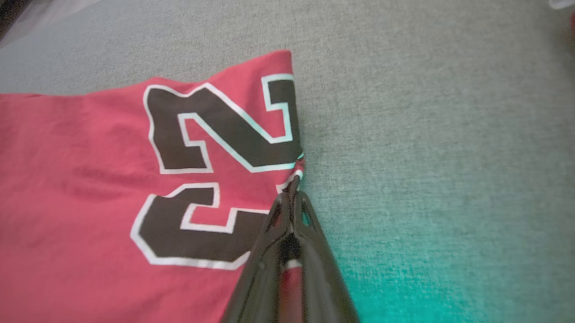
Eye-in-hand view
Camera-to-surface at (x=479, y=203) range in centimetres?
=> 8.9cm
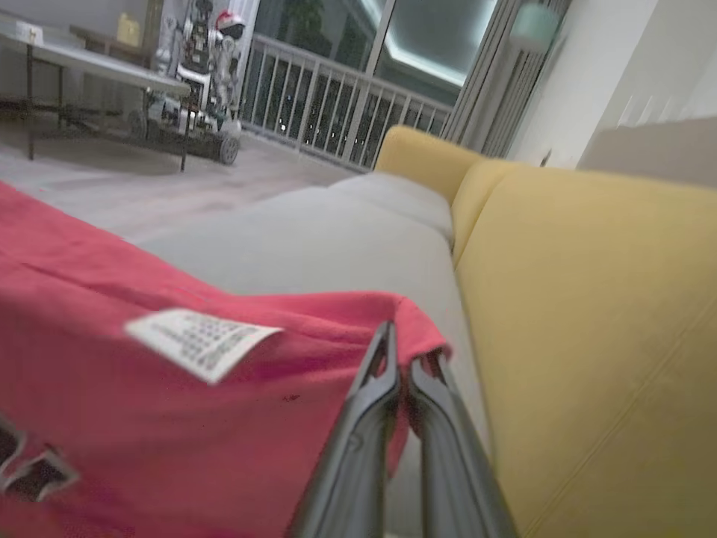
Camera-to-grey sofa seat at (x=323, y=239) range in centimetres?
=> 71.4cm
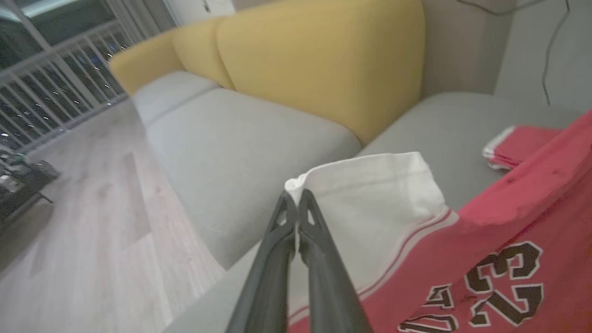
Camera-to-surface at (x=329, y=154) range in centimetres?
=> 68.4cm
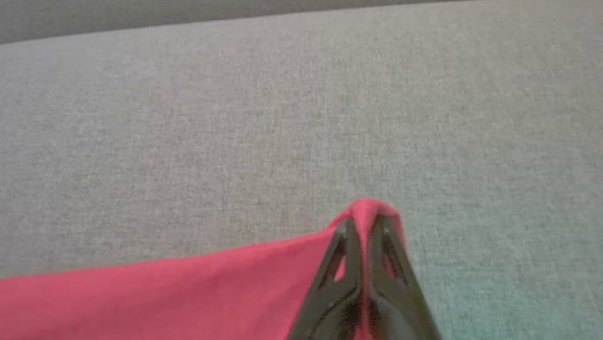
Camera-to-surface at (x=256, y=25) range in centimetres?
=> 24.5cm
